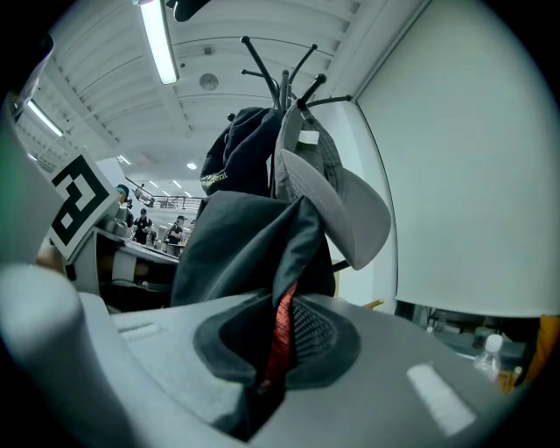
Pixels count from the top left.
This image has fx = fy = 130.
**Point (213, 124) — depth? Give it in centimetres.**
170.1 centimetres

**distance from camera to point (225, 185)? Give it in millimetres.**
179 millimetres

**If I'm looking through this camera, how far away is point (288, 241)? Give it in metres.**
0.107 metres

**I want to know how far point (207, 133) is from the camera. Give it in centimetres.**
185.4 centimetres

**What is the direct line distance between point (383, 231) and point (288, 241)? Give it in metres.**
0.107 metres

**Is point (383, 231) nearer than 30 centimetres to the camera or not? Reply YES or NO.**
YES

